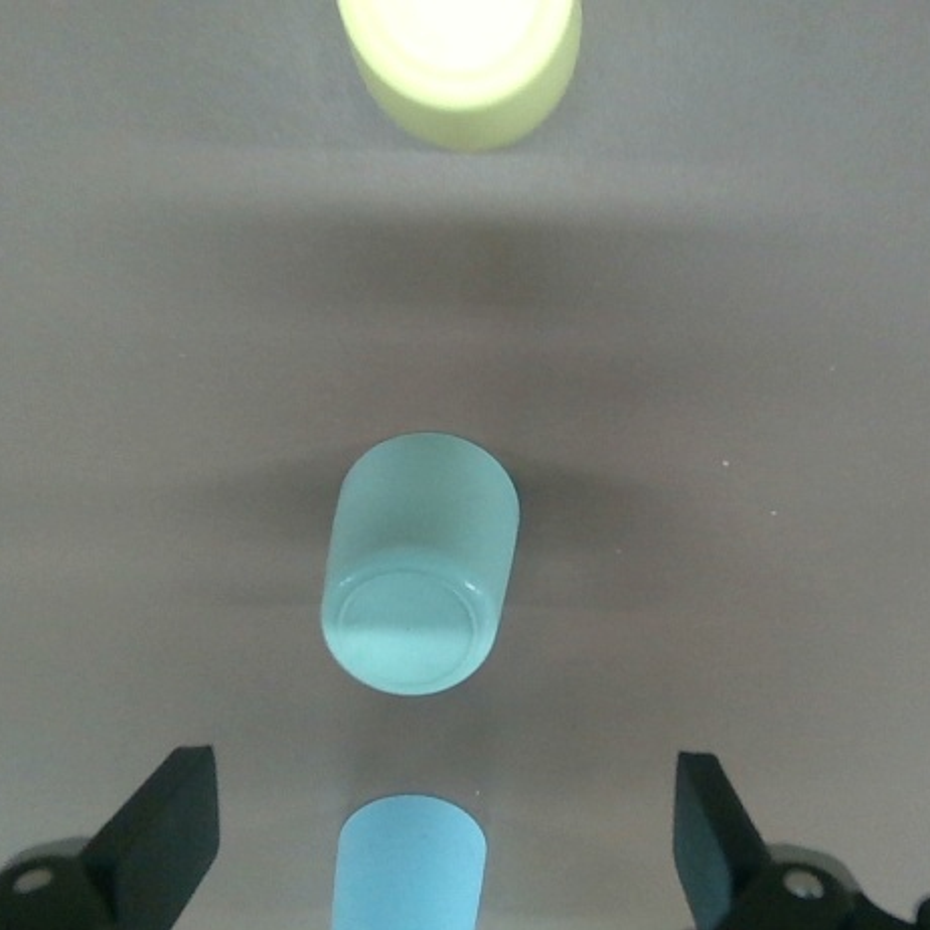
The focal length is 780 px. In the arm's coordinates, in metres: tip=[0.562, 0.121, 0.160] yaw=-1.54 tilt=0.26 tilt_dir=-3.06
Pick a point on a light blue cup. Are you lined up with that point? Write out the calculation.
Light blue cup: pixel (403, 886)
Spot straight below the gripper: (464, 579)
Error right in the image: about -0.033 m
Error up in the image: about -0.177 m
Image right, in the arm's axes = (cos(yaw), sin(yaw)) = (cos(-1.54), sin(-1.54)) = (0.031, -1.000)
Image up, in the arm's axes = (-sin(yaw), cos(yaw)) = (1.000, 0.031)
Move = error right * image right + error up * image up = -0.033 * (0.031, -1.000) + (-0.177) * (1.000, 0.031) = (-0.178, 0.028) m
Target = tip + move = (0.562, 0.121) + (-0.178, 0.028) = (0.384, 0.149) m
Length of the move = sqrt((-0.178)^2 + 0.028^2) = 0.180 m
Lined up (within 0.02 m)? 0.180 >= 0.02, so no
